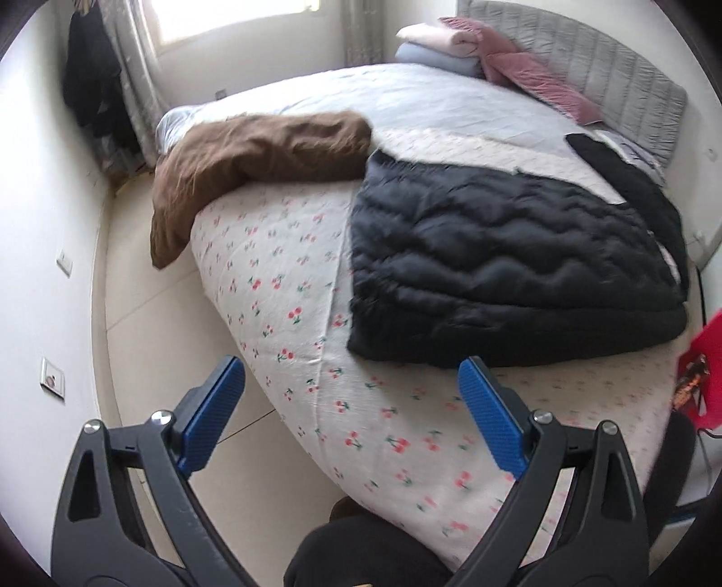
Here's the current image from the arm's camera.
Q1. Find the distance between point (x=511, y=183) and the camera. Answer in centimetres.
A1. Depth: 32.0cm.

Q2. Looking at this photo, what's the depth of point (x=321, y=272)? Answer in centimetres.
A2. About 29.3cm from the camera.

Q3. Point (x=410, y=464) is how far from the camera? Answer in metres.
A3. 0.185m.

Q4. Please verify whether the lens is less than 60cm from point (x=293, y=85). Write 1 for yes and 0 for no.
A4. 0

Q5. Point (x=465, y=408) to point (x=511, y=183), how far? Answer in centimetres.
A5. Looks like 30.2cm.

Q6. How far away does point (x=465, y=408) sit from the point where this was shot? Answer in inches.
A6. Roughly 8.4in.

